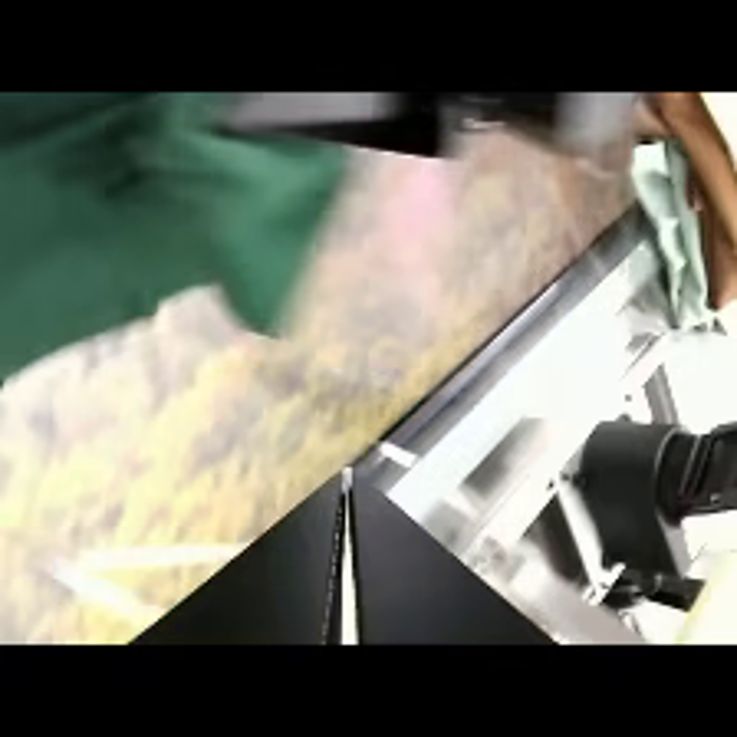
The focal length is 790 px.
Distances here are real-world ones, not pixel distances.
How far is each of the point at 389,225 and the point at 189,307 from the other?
0.189 meters

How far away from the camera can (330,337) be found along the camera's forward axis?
559mm

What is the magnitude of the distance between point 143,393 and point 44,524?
9.0 cm

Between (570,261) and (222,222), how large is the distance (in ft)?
1.338

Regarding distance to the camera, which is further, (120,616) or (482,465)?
(482,465)

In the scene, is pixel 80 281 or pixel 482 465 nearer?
pixel 80 281

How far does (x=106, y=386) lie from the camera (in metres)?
0.446

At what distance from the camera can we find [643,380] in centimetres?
77.9

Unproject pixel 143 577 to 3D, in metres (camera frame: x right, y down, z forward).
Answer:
(-0.119, 0.117, 0.470)

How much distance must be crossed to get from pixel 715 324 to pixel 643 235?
16.1cm

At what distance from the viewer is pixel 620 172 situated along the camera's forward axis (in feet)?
2.560

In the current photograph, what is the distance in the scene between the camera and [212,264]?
1.573ft

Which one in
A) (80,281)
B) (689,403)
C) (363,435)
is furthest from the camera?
(689,403)

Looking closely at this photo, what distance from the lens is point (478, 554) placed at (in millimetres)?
614

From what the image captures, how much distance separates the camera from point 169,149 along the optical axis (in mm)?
455

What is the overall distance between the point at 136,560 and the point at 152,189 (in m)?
0.217

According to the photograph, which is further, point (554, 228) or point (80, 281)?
point (554, 228)

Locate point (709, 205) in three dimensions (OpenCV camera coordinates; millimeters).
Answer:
(357, -171, 771)

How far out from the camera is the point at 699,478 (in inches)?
25.51

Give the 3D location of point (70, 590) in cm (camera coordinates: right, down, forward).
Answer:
(-15.2, 11.7, 44.0)

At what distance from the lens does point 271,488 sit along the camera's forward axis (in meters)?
0.531

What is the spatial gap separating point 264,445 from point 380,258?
0.559 feet

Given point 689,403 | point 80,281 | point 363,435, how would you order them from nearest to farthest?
point 80,281 < point 363,435 < point 689,403
